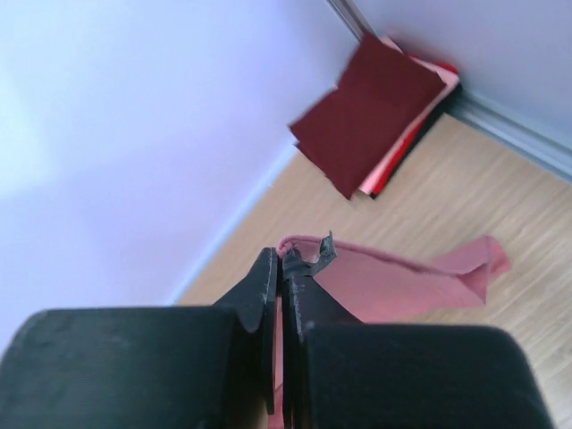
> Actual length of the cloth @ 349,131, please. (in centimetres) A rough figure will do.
I make the cloth @ 349,131 about 23 centimetres.
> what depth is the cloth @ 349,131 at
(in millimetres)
Roughly 614 millimetres.
